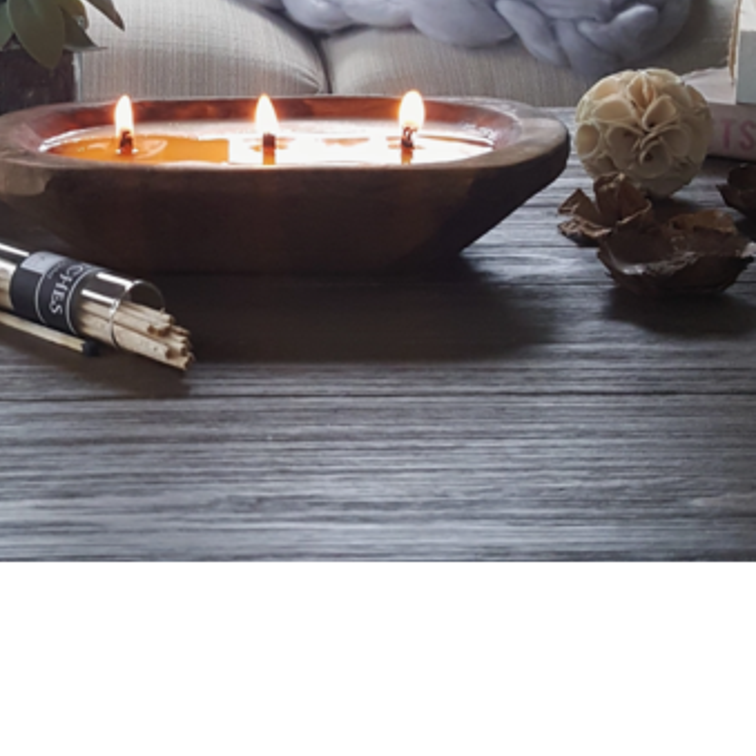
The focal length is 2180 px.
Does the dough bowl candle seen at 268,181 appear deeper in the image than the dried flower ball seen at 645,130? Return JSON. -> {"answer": false}
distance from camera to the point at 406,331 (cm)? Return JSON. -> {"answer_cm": 89.8}
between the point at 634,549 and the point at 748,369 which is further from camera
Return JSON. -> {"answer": "point at 748,369"}
